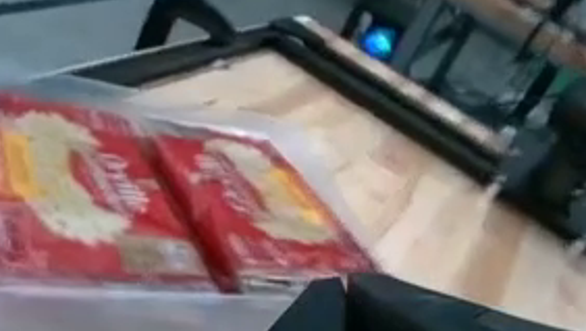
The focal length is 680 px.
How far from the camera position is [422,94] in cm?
89.6

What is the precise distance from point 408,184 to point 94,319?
44.0 cm

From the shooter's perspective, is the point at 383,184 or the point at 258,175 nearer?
the point at 258,175

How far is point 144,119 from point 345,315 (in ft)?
1.15

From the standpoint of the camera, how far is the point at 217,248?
337 mm

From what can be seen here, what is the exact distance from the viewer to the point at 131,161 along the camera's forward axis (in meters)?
0.38

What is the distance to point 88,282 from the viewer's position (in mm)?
276

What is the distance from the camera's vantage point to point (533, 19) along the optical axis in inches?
79.12

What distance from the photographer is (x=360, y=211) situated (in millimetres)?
586

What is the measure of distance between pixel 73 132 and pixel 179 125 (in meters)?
0.07

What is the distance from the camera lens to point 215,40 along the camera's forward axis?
70.2 centimetres

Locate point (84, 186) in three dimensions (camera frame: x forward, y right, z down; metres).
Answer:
(0.334, -0.105, 0.011)

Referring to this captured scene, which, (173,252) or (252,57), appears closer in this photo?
(173,252)

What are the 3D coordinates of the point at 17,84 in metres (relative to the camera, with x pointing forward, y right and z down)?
(0.383, -0.158, -0.046)

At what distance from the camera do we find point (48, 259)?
10.88 inches

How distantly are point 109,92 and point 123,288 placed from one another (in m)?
0.17

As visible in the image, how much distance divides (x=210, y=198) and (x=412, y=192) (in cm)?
34.2

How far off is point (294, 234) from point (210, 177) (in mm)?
58

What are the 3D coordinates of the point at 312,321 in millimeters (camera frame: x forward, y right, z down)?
(85, 2, 20)

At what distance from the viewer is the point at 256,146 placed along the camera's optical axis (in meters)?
0.44
